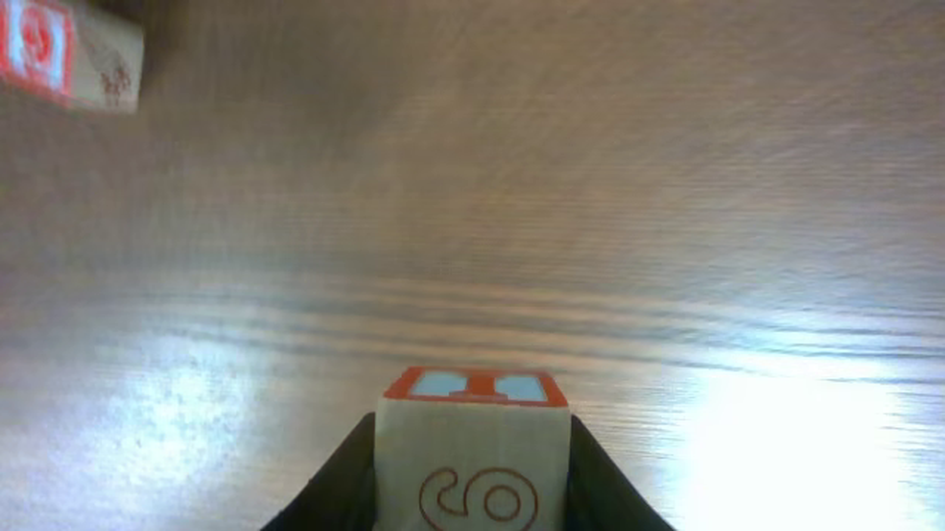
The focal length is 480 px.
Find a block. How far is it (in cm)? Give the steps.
Position in the image: (474, 422)
Edges: (375, 449), (569, 449)
Apparent size = 569 − 375 = 194 px
Real size ≈ 3.0 cm
Distance = focal length × real size / apparent size = 480 × 3.0 / 194 = 7.4 cm
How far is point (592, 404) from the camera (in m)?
0.20
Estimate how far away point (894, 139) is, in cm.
16.0
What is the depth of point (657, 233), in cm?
18.1
